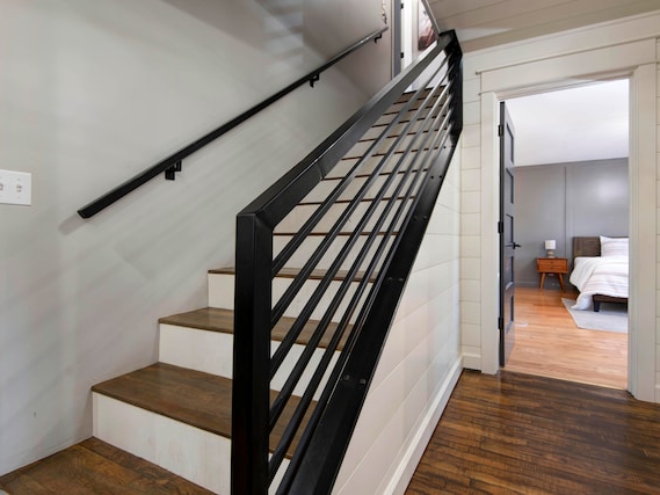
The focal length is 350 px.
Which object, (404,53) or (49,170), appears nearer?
(49,170)

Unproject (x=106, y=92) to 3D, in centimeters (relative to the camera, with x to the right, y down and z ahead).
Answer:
(-94, -66, 151)

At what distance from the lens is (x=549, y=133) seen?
5258 millimetres

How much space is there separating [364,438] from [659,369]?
85.0 inches

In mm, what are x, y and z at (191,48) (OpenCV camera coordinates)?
(-727, -1058, 1876)

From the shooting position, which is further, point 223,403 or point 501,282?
point 501,282

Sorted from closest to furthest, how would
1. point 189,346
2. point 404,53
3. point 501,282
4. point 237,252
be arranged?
point 237,252 < point 189,346 < point 501,282 < point 404,53

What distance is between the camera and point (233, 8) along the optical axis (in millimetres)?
2124

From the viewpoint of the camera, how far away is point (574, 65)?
2257mm

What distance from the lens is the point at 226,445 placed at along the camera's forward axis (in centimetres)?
108

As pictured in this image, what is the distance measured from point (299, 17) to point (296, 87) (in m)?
0.64

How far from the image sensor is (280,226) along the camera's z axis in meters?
2.35

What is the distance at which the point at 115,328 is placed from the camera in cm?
154

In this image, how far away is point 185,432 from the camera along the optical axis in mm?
1171

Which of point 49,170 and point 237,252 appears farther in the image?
point 49,170

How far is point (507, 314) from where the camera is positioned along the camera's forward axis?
2897mm

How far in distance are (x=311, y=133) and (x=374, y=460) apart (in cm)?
243

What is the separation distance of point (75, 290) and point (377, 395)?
1.23 meters

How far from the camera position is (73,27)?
141 cm

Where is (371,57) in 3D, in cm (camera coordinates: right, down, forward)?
(47, -212, 384)

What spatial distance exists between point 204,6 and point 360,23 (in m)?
2.09

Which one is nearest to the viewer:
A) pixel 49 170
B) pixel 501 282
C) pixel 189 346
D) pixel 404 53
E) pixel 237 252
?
pixel 237 252

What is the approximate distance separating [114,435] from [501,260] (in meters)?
2.55
